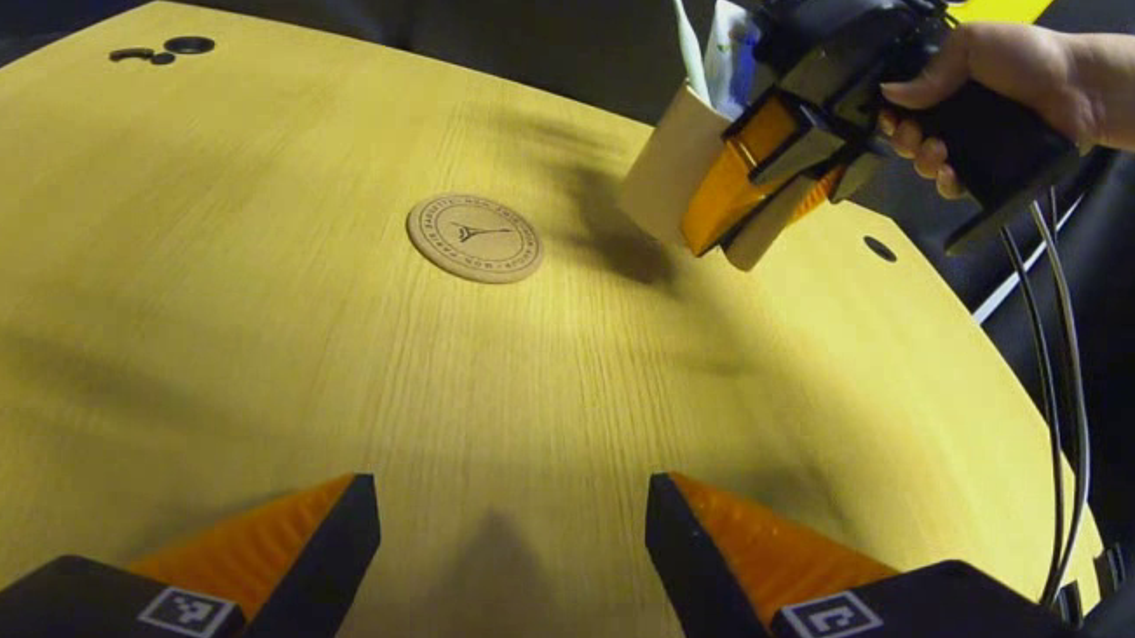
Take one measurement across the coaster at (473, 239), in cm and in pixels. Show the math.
True span ~ 9.2 cm
Edges: (407, 216), (541, 260)
Span in pixels = sqrt((541 - 407)**2 + (260 - 216)**2) = 141 px
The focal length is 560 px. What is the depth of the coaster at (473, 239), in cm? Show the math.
Distance = focal length * true span / span in pixels = 560 * 9.2 / 141 = 36.5 cm
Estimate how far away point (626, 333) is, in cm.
32.7
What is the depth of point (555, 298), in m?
0.333
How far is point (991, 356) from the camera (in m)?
0.496
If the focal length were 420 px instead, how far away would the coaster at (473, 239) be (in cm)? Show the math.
Distance = focal length * true span / span in pixels = 420 * 9.2 / 141 = 27.4 cm
